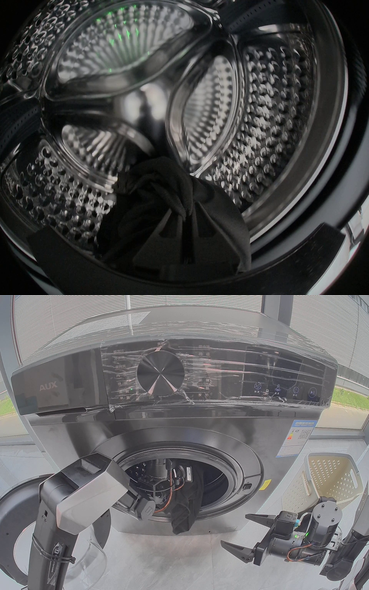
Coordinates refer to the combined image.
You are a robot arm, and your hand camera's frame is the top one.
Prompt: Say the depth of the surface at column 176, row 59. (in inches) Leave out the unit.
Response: 5.1

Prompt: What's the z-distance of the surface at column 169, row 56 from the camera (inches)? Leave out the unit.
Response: 4.9

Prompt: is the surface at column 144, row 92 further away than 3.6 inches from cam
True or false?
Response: true

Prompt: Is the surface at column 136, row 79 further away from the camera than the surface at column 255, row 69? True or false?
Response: false

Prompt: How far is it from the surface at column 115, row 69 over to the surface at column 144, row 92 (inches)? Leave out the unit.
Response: 2.5

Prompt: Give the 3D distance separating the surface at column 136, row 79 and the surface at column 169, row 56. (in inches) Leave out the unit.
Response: 2.5

